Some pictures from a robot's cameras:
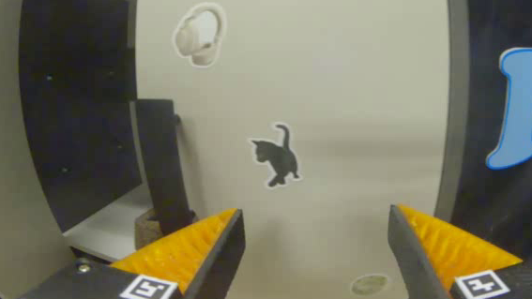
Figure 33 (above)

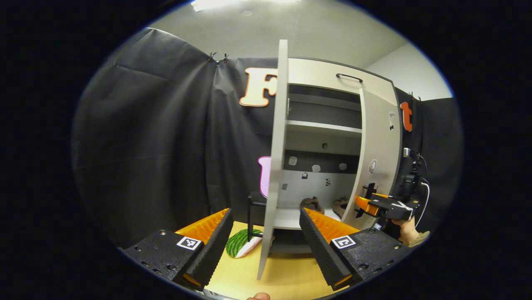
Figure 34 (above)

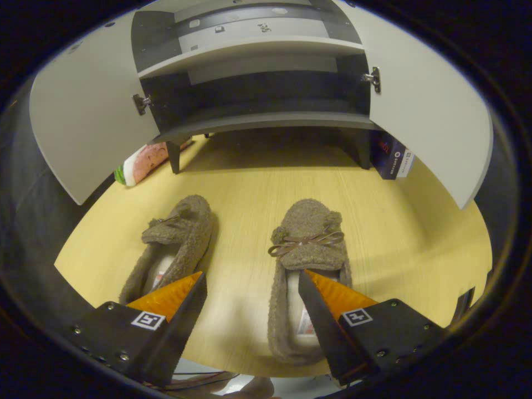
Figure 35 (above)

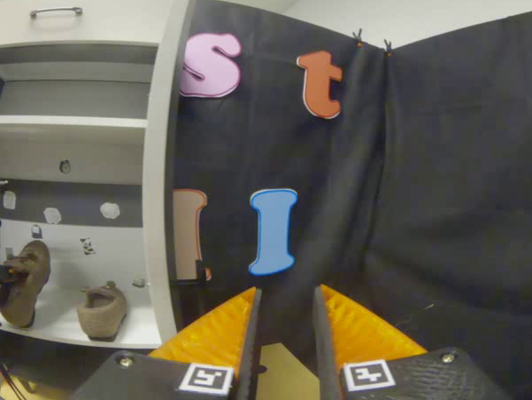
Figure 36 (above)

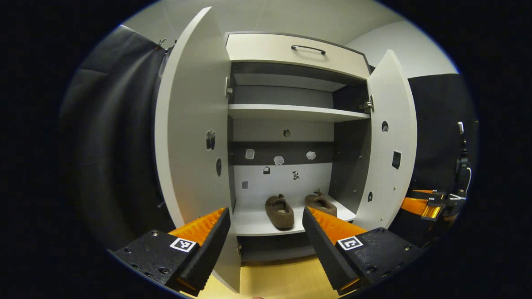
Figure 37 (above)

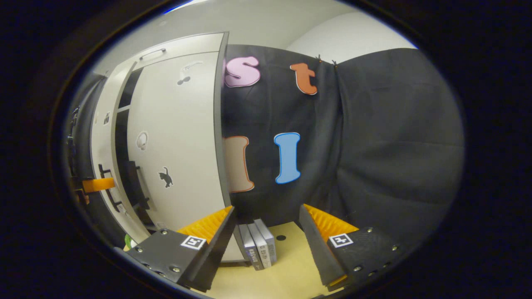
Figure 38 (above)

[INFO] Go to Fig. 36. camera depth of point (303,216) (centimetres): 89
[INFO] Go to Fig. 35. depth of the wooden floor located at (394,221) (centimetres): 24
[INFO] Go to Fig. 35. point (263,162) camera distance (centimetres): 40
